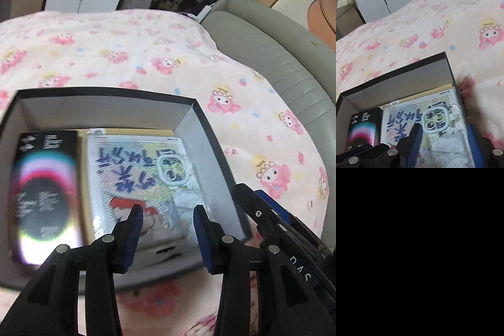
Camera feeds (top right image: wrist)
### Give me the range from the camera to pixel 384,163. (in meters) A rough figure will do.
~0.07 meters.

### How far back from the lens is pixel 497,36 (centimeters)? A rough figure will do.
~26 centimeters.

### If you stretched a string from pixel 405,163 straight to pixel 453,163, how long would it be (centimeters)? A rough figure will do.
~14 centimeters.

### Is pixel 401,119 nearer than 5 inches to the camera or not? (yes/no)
No.

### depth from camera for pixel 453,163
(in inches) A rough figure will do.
~7 inches.

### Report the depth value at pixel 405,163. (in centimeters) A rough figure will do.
~7 centimeters.

